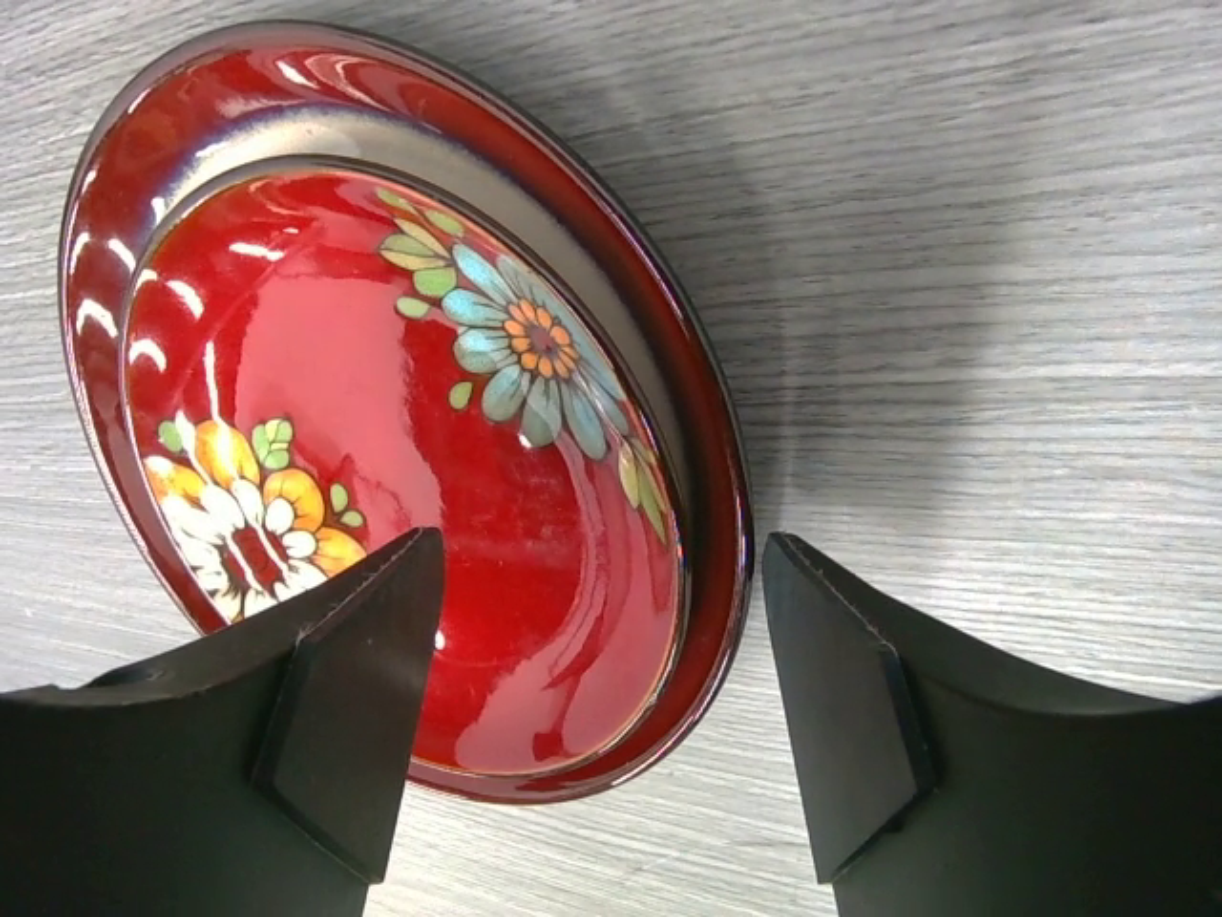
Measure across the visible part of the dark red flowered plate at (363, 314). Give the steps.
Physical size ≈ 18.7 cm
Opposite edges: (79, 172), (736, 638)
Apparent size = √((736 − 79)² + (638 − 172)²) = 805 px
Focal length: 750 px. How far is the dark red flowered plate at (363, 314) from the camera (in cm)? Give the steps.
Depth = focal length × physical size / apparent size = 750 × 18.7 / 805 = 17.4 cm
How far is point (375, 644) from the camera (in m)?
0.107
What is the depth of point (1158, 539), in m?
0.137
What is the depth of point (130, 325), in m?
0.189
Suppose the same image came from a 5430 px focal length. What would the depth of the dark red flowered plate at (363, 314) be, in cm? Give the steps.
Depth = focal length × physical size / apparent size = 5430 × 18.7 / 805 = 126.1 cm
